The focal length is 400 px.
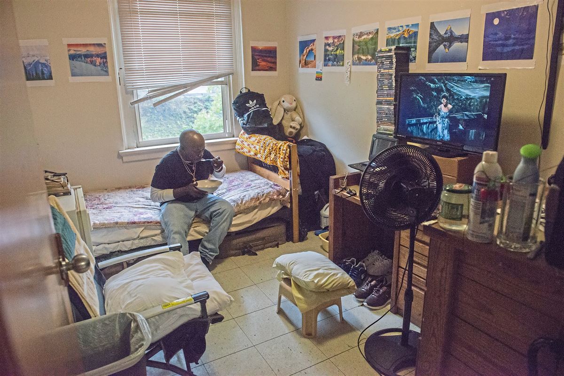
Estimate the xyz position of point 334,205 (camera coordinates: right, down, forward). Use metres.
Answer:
(0.37, 0.12, 2.78)

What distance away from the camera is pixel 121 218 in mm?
2852

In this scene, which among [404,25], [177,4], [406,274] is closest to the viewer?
[406,274]

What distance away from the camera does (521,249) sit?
1126 mm

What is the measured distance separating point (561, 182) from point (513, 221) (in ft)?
0.59

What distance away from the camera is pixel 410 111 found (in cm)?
248

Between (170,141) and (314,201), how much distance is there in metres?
1.55

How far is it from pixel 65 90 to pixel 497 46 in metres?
3.24

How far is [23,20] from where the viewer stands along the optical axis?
3.15m

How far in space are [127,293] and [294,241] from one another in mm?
1834

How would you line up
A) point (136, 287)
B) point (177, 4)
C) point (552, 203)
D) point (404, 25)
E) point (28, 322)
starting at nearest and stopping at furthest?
1. point (28, 322)
2. point (552, 203)
3. point (136, 287)
4. point (404, 25)
5. point (177, 4)

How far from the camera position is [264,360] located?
2.05 meters

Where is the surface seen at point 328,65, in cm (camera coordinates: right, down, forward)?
(42, -110, 361)

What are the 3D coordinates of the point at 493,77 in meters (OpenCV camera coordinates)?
(1.04, -0.54, 1.98)

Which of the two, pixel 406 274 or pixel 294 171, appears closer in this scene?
pixel 406 274

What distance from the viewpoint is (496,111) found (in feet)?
6.54

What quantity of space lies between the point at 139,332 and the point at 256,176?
2.46 m

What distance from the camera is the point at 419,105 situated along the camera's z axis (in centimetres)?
241

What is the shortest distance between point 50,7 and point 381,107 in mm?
2724

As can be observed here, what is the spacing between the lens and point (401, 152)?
1.66 meters

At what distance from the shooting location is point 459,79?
214 cm

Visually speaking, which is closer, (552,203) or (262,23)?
(552,203)

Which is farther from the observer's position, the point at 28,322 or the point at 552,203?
the point at 552,203
